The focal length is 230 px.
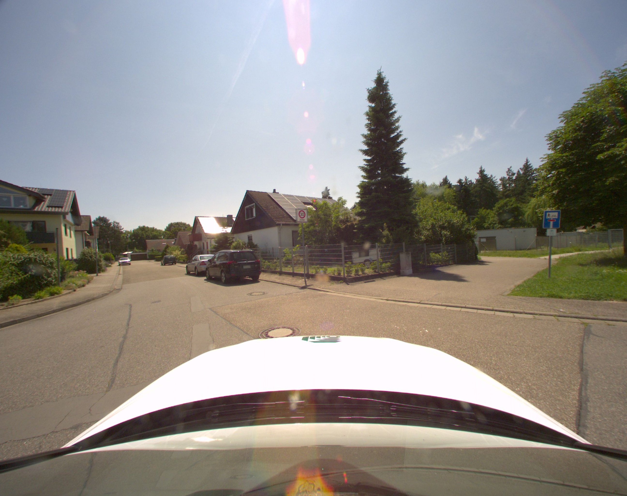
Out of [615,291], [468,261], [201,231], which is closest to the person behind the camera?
[615,291]

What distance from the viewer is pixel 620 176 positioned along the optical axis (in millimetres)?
10343

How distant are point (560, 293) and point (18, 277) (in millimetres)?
18423

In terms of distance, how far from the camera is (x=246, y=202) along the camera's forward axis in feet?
77.5

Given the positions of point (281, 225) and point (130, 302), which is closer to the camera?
point (130, 302)

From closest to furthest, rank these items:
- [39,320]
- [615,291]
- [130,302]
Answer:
[615,291]
[39,320]
[130,302]

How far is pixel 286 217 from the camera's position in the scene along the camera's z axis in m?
20.6

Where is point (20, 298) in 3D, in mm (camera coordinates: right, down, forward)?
(-11302, 1954, 8917)

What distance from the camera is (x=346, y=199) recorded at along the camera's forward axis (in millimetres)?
19224

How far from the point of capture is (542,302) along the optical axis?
5.43 meters

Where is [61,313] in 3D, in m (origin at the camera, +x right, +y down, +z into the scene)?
(-7.78, 1.99, 7.10)

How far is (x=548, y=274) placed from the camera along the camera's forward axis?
9.60 meters

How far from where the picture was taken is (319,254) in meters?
19.0

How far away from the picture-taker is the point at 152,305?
24.6 ft

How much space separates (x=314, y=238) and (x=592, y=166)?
16.2 m

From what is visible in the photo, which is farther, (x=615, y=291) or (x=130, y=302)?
(x=130, y=302)

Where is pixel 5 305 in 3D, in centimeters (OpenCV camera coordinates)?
(-1083, 200, 813)

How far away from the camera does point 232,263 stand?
10959mm

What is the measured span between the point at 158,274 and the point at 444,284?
21431mm

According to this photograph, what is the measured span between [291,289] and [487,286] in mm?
6944

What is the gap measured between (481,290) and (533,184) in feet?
41.0

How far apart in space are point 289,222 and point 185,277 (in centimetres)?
875
